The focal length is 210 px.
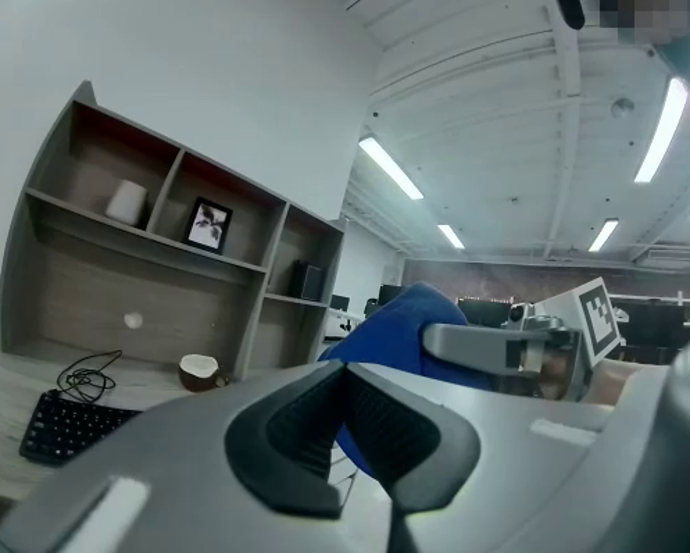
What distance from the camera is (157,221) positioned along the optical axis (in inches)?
17.29

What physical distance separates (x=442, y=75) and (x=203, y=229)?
2167 millimetres

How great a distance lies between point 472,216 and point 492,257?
1958mm

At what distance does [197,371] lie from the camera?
42.0cm

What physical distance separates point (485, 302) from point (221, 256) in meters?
2.57

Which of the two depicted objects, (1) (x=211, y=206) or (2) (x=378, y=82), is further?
(2) (x=378, y=82)

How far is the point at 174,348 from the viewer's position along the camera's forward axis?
0.50 m

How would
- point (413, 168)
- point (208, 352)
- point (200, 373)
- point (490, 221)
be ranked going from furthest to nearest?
1. point (490, 221)
2. point (413, 168)
3. point (208, 352)
4. point (200, 373)

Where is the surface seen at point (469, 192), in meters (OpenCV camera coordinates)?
(1.947, -1.282, 2.805)

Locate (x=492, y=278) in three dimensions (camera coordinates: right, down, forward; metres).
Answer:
(3.727, 0.099, 4.675)

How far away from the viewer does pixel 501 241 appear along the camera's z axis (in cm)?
400.0

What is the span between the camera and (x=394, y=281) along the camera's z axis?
592.3 centimetres

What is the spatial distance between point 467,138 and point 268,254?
253.1cm

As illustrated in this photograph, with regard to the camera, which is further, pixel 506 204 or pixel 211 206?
pixel 506 204

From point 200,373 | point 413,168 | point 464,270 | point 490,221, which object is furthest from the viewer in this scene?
point 464,270

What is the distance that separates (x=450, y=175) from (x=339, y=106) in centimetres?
234.7

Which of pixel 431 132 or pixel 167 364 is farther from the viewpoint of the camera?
pixel 431 132

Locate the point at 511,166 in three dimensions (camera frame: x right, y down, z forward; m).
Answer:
(2.105, -1.354, 2.003)

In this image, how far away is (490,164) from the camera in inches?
83.44

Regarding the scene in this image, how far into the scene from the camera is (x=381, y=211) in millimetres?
4020

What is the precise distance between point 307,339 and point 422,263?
18.699 feet

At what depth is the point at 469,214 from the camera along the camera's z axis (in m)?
3.41

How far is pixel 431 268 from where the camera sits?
5756 millimetres
